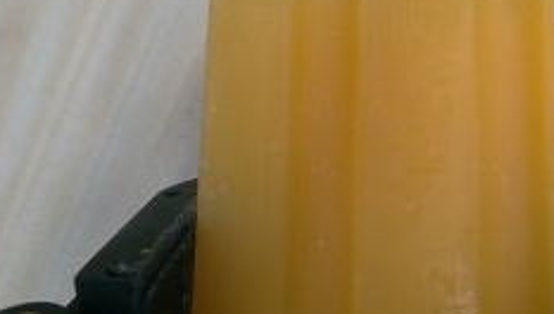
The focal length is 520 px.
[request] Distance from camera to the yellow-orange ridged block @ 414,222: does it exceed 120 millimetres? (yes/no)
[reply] No.
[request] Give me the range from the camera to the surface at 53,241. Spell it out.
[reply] One hundred thirty-one millimetres.
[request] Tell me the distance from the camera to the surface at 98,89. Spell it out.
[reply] One hundred thirty-six millimetres.
